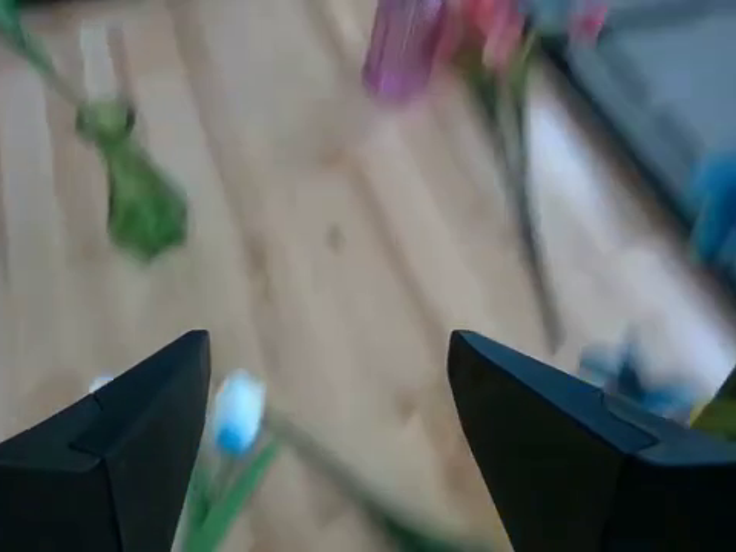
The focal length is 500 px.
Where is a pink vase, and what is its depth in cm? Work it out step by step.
Location: (405, 40)
Endpoints: (371, 40), (434, 55)
Size in the image = sqrt((434 - 371)^2 + (55 - 40)^2) = 65 px
Physical size ≈ 5.8 cm
Depth = focal length * physical size / size in the image = 500 * 5.8 / 65 = 44.6 cm
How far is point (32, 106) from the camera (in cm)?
47.1
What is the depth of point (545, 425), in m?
0.073
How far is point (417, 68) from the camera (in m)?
0.458
